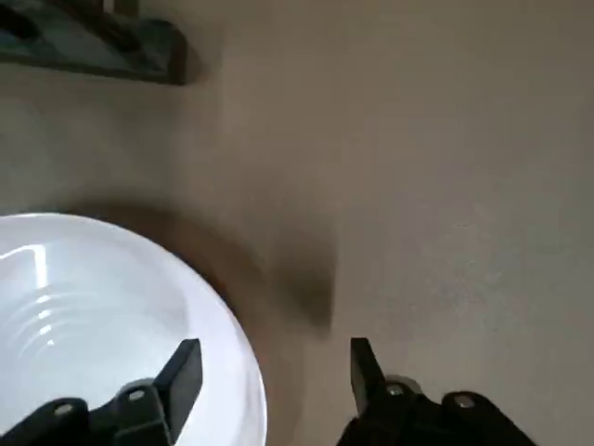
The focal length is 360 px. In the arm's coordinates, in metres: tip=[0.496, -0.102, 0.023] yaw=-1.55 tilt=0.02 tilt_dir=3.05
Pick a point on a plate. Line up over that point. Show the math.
Plate: at (99, 304)
Where the gripper would land: (280, 332)
Gap right in the image ≈ -0.087 m
Gap up in the image ≈ 0.015 m
Image right, in the arm's axes = (cos(yaw), sin(yaw)) = (cos(-1.55), sin(-1.55)) = (0.021, -1.000)
Image up, in the arm's axes = (-sin(yaw), cos(yaw)) = (1.000, 0.021)
Move = gap right × image right + gap up × image up = -0.087 × (0.021, -1.000) + 0.015 × (1.000, 0.021) = (0.013, 0.087) m
New position = tip + move = (0.496, -0.102) + (0.013, 0.087) = (0.509, -0.015) m
Length of the move = √(0.013² + 0.087²) = 0.088 m
Lined up before moving (within 0.02 m)? 0.088 ≥ 0.02, so no
